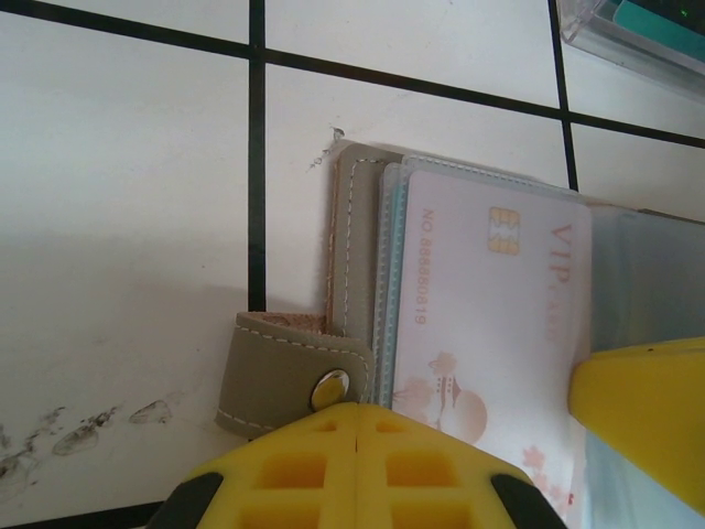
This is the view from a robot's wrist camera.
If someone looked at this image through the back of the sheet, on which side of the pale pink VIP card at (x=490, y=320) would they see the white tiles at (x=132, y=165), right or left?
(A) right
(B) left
A

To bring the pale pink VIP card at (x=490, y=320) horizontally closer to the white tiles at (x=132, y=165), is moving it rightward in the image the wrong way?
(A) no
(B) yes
B

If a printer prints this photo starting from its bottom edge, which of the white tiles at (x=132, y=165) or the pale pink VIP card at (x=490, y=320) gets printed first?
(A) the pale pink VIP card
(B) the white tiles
A

